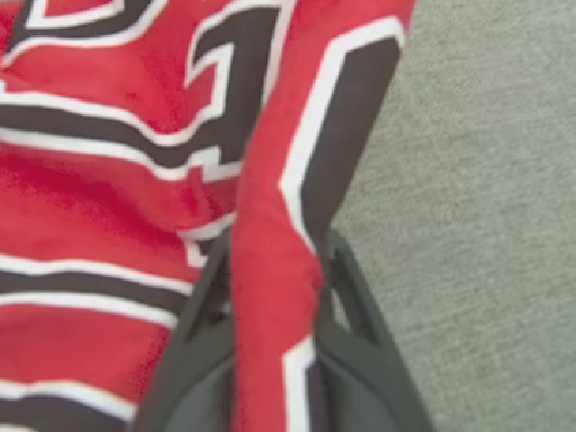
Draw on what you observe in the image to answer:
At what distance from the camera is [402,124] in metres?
0.164

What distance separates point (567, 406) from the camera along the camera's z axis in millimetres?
129

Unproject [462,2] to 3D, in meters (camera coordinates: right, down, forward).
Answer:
(0.050, -0.062, 0.194)

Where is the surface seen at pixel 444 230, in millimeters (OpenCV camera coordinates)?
(34, 3, 147)

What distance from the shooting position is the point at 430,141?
0.162m

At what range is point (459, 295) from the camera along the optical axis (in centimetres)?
13.9

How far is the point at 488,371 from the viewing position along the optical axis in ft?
0.430

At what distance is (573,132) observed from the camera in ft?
0.556

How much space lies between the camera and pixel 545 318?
0.457ft

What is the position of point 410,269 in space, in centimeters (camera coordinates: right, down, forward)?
(2.5, 1.1, 14.1)

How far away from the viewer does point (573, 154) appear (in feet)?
0.541

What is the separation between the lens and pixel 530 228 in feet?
0.496
